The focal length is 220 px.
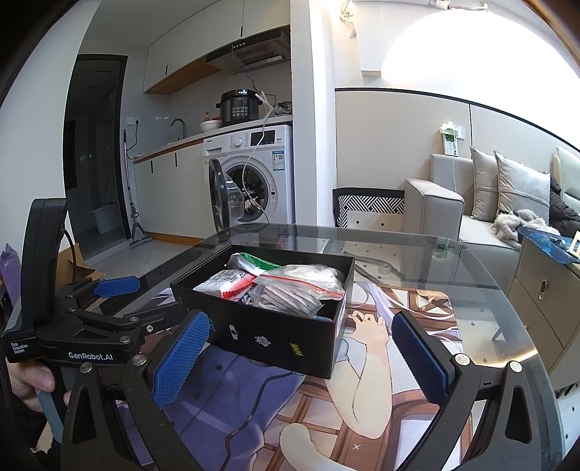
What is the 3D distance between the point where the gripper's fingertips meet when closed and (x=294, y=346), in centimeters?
6.4

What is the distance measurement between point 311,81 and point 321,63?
260 mm

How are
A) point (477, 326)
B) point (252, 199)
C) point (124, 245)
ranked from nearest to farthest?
point (477, 326)
point (252, 199)
point (124, 245)

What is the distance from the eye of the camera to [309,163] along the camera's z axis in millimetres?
1108

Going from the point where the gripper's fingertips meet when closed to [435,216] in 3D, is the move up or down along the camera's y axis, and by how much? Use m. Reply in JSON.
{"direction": "up", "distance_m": 0.175}

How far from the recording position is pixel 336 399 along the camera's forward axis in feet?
0.523

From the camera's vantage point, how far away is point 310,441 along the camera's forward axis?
4.80 inches

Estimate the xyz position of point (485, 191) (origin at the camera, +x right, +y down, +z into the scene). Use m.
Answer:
(1.127, -0.365, 0.968)

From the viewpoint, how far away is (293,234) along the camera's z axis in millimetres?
615

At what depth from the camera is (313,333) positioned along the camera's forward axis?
16.2 centimetres

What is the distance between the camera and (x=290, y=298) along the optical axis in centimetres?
18.9

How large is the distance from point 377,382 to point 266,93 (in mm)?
1988

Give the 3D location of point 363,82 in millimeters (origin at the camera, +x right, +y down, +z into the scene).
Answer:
(472, -1264, 1269)

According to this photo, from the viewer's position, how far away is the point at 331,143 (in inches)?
54.12

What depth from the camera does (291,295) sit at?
0.188 meters

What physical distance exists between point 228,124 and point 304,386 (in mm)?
1488

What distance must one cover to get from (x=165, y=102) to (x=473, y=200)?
10.235 ft

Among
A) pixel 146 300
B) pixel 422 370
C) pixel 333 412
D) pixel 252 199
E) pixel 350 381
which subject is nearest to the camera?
pixel 422 370

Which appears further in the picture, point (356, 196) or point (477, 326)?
point (356, 196)

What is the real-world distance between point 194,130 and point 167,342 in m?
2.438

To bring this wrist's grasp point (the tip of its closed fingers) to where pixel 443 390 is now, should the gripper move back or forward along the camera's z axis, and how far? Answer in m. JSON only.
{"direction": "back", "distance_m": 0.076}

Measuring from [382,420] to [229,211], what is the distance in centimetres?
102.7

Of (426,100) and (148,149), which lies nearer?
(426,100)

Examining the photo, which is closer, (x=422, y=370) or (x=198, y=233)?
(x=422, y=370)

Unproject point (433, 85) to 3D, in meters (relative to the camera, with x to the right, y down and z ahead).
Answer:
(0.972, -1.214, 1.068)

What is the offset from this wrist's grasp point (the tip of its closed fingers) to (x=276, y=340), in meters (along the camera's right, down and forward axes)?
(-0.022, 0.040, 0.050)

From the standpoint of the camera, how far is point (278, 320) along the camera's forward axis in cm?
16.9
